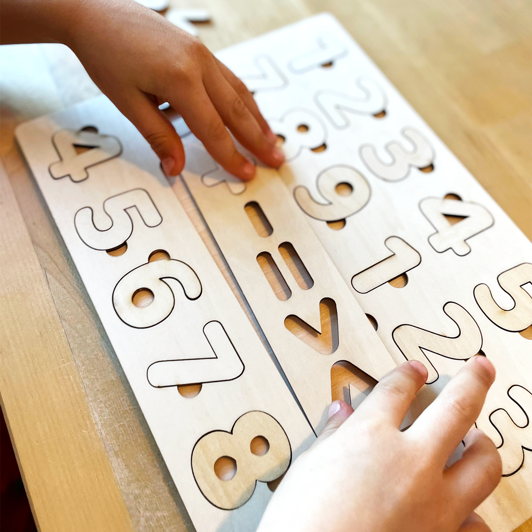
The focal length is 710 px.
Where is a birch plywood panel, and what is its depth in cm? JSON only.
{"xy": [284, 278], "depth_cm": 37.1}
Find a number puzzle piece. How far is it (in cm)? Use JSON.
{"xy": [241, 458], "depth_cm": 33.1}
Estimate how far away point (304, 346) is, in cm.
35.3
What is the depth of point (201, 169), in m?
0.41
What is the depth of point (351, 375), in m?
0.35
